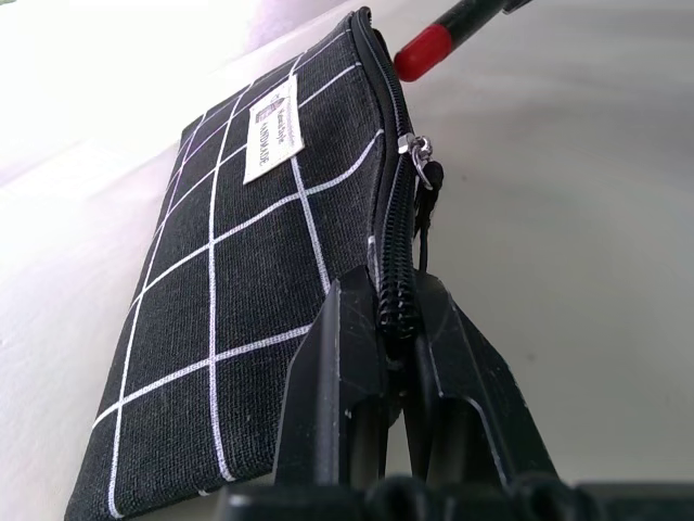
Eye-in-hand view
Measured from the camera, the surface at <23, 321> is 176 mm away.
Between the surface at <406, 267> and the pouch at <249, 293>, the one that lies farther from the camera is the pouch at <249, 293>.
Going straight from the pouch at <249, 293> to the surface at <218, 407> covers 33 mm.
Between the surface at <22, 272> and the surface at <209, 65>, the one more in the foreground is the surface at <22, 272>.
